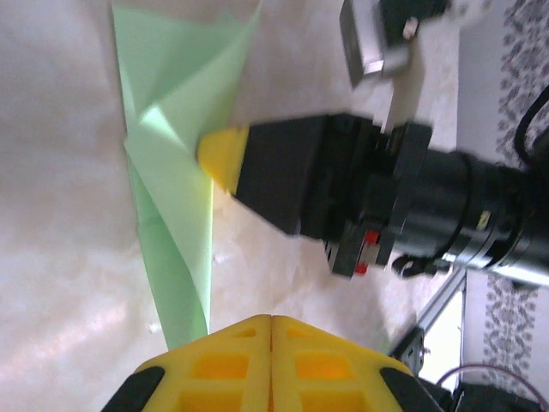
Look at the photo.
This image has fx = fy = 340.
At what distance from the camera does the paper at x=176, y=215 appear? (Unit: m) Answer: About 0.180 m.
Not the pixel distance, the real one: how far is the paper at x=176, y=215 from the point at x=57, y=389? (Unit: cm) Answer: About 9.4 cm.
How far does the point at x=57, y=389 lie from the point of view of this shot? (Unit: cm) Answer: About 14.8 cm.
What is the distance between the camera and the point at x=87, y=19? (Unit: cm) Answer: About 13.9 cm.
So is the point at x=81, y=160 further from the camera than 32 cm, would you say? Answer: No.
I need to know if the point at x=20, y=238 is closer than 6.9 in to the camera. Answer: Yes.
